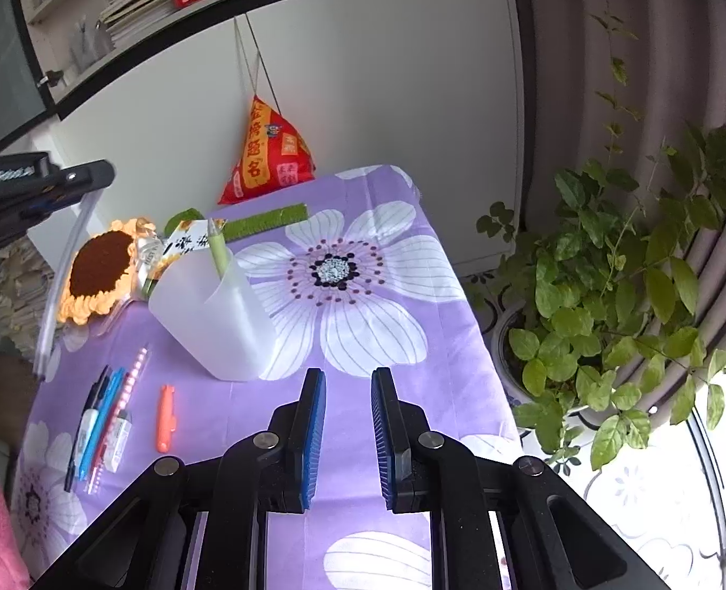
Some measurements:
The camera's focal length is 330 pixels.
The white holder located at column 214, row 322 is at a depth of 207 millimeters.
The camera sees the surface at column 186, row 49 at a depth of 426 millimeters.
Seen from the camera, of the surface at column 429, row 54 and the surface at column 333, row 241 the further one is the surface at column 429, row 54.
